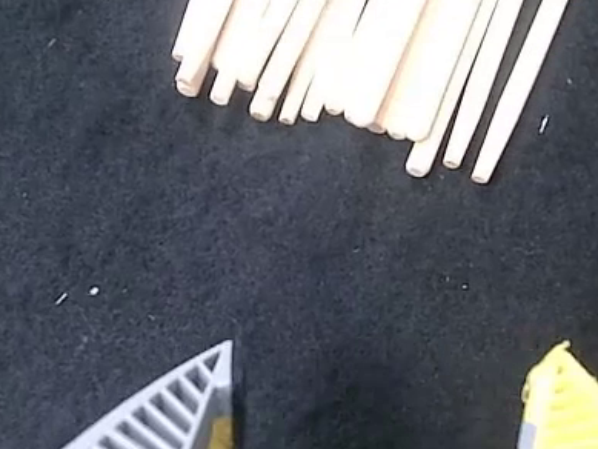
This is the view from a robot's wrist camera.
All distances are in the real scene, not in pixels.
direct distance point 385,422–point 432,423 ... 1 cm.
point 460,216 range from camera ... 16 cm.
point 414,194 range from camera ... 16 cm.
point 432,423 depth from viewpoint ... 15 cm.
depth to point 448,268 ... 16 cm.
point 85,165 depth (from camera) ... 17 cm.
